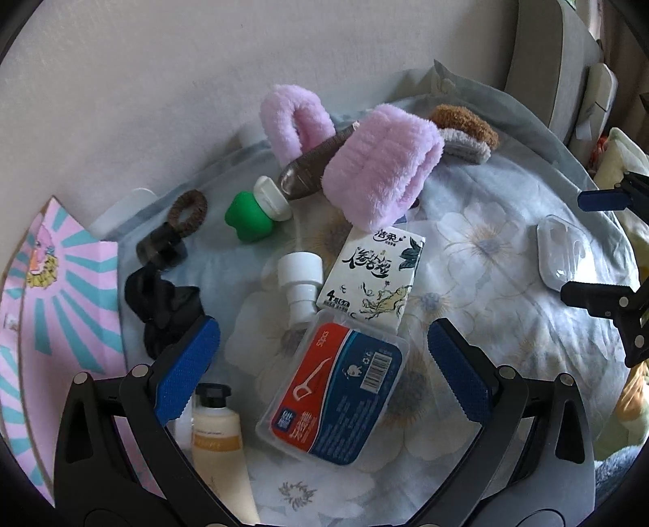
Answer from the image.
### If I'm looking through this camera, how far away is the spot at pixel [430, 276]?
15.8 cm.

### How far away does the spot at pixel [485, 378] sit from the point where this was shot?
6.4 cm.

### please estimate depth for the spot at pixel [341, 448]
9.1 cm.

### How far into the scene is the spot at pixel [209, 340], counting from the camera?
9.6 cm.

### Give me the depth of the spot at pixel [471, 320].
13.8 cm.

### Depth of the spot at pixel [267, 356] from the viewer?
14.5 cm.

### Checking: how far is the spot at pixel [153, 406] from my camera right now?
5.4 cm.

